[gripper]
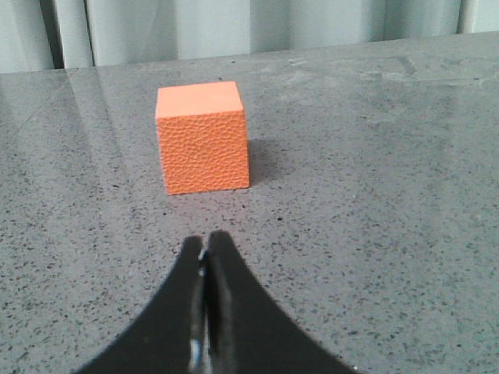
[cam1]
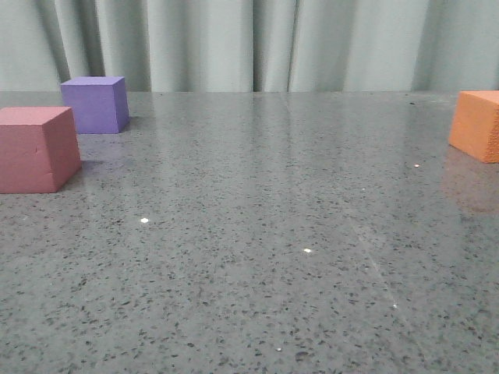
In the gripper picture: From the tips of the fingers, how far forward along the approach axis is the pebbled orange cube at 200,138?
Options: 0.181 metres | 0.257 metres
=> 0.181 metres
